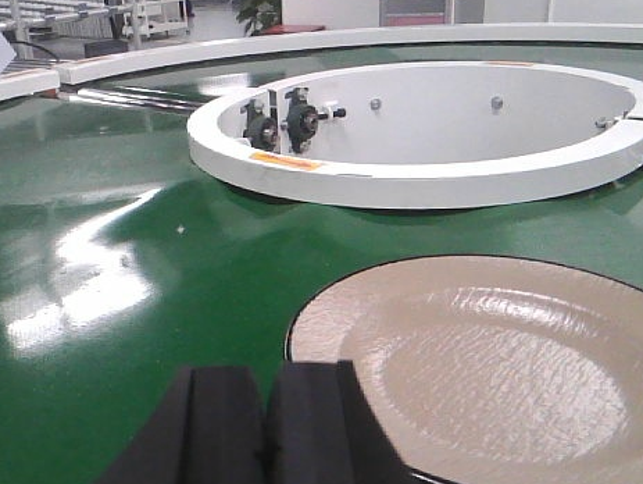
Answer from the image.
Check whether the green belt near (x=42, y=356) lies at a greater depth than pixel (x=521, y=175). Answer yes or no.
No
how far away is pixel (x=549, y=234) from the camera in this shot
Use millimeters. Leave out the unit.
594
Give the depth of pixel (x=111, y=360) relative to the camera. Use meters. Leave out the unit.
0.428
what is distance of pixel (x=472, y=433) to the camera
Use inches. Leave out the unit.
13.5
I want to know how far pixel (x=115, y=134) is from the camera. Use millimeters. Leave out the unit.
964
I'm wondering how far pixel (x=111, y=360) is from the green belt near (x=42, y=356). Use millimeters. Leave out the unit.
49
